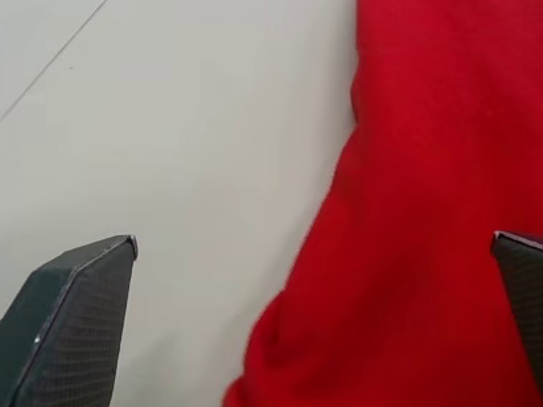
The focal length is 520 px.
- Who is nearer to the camera, the spot at <316, 247> or the spot at <111, 377>? Reply in plain English.
- I'd say the spot at <111, 377>.
- Give the depth of the spot at <414, 175> relative to the camera. Reply in plain English.
- It's roughly 14.0 cm from the lens.
- Of the spot at <41, 315> and the spot at <473, 33>, is the latter farther from the camera? Return a boolean.
- True
- Work out how far the spot at <414, 175> is from the spot at <64, 83>. Reply in plain English.
- Somewhere around 14.0 cm.
- Say which is nearer to the lens: the spot at <64, 83> or the spot at <231, 370>. Reply in plain English.
- The closer one is the spot at <231, 370>.
- Give me the direct distance from the spot at <231, 370> to the spot at <41, 315>. Reply in plain English.
- Around 5.8 cm, point to point.
- Now find how far the spot at <473, 33> is from the spot at <111, 377>. Reply in plain English.
- Just about 16.0 cm.
